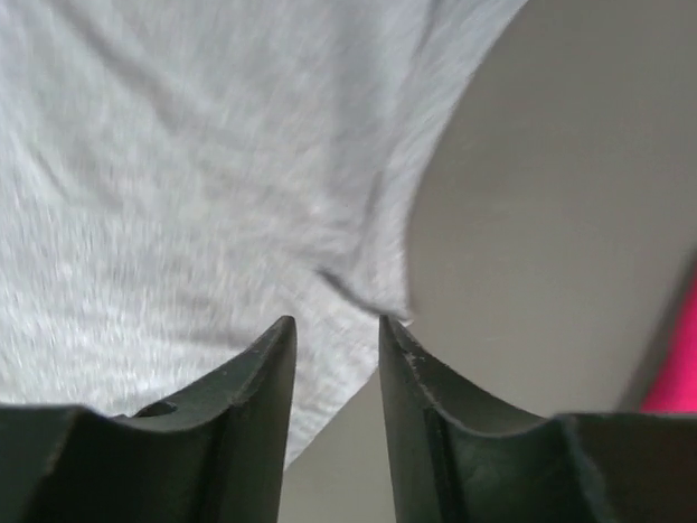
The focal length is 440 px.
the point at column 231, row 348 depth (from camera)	24.1 cm
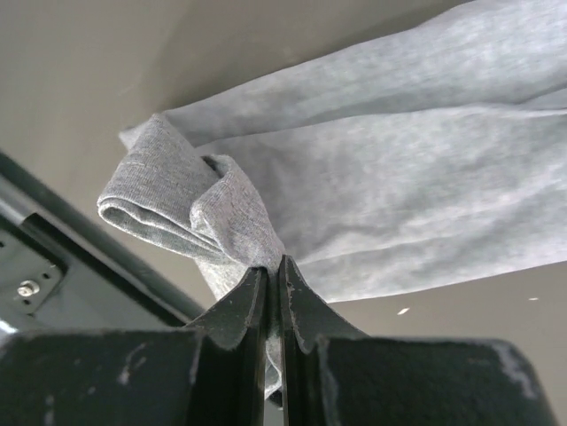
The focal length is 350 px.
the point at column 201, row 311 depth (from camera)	29.3 cm
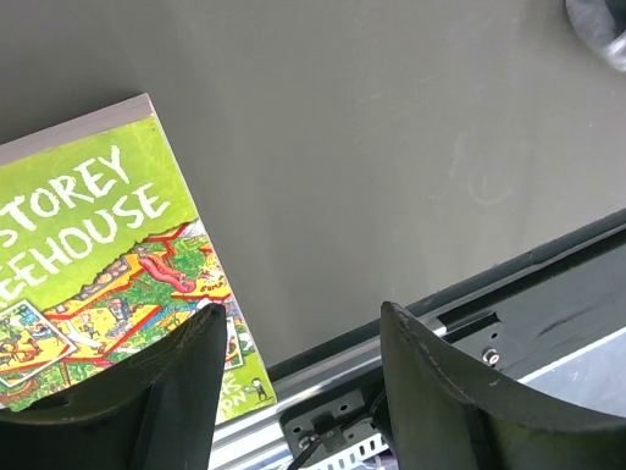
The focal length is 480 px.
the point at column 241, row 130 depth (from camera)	24.0 cm
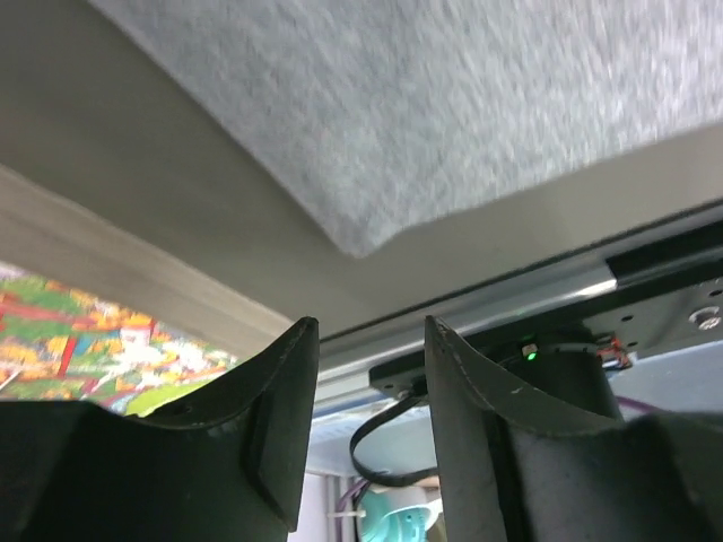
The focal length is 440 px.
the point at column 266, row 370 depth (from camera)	9.8 cm
